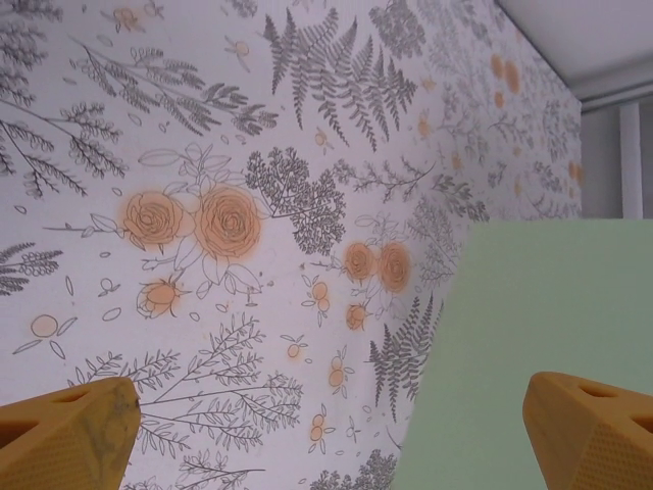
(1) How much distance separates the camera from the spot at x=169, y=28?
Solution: Approx. 207 mm.
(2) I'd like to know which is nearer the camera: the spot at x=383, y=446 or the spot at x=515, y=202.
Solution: The spot at x=383, y=446.
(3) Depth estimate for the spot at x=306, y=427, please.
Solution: Approx. 254 mm.
